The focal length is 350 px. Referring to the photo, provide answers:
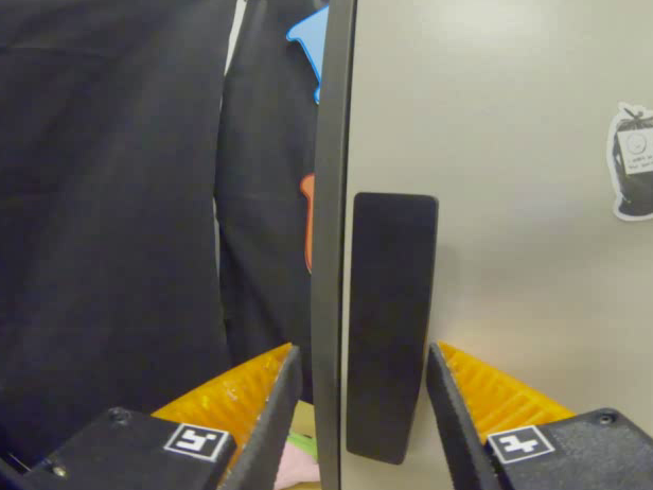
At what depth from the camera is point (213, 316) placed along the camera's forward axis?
0.89 meters

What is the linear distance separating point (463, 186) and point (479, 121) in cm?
3.3

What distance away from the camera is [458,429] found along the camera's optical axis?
0.08 metres

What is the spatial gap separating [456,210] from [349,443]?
139mm

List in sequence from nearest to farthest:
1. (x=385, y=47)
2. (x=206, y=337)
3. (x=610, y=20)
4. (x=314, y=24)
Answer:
(x=610, y=20)
(x=385, y=47)
(x=314, y=24)
(x=206, y=337)

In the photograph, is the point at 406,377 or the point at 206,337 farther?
the point at 206,337

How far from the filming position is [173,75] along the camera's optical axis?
0.71m

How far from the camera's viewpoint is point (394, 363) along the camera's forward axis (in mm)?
126

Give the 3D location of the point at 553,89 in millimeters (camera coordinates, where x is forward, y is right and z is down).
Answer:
(104, 94, -72)

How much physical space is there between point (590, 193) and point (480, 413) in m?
0.10

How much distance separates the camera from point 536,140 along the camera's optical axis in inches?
4.45

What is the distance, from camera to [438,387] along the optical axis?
0.11 m

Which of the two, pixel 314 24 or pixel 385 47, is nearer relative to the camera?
pixel 385 47

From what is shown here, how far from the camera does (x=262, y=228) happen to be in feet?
2.82

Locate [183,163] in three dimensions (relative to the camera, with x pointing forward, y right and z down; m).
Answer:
(0.787, -0.366, -0.223)

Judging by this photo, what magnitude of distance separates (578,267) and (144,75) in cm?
92.8

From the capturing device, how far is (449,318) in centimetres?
14.5

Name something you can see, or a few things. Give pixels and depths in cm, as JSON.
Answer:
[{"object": "handle", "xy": [389, 326], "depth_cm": 12.5}]
